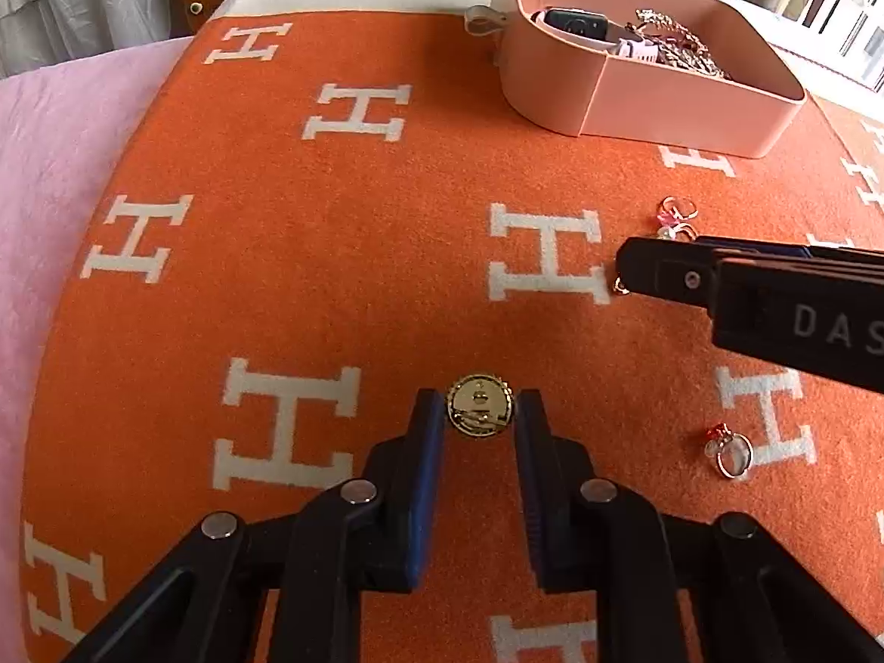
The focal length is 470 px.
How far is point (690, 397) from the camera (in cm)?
15.1
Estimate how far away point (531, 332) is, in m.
0.158
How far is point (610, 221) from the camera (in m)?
0.189
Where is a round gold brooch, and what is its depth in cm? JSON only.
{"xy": [480, 410], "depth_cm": 11.7}
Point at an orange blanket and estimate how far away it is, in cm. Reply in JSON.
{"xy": [372, 270], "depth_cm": 16.3}
